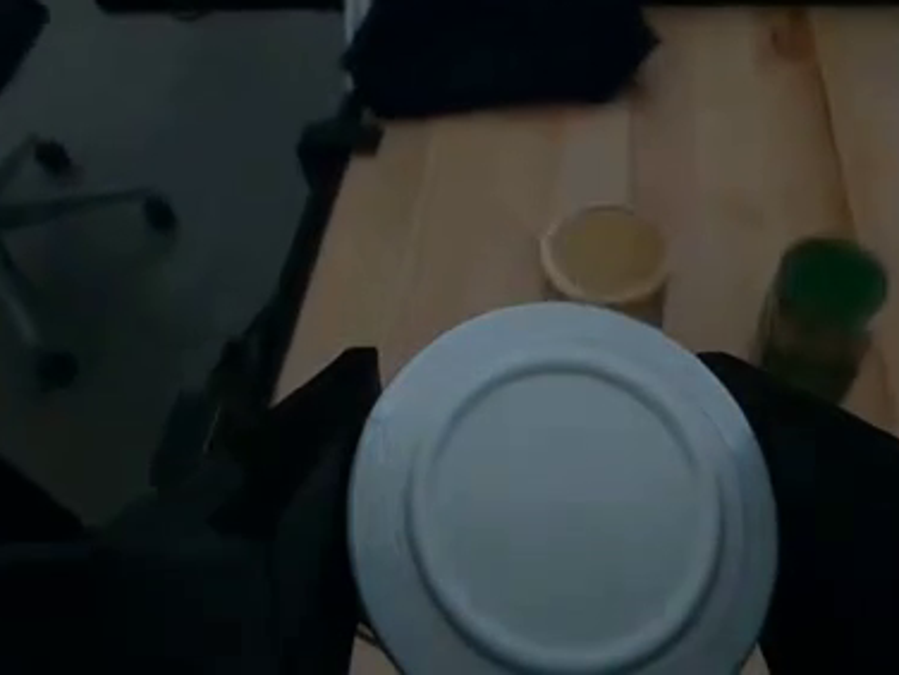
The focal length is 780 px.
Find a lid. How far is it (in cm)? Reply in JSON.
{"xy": [563, 503], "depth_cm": 7.8}
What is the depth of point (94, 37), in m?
2.243
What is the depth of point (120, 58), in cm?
215.9
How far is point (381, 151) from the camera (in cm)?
56.6
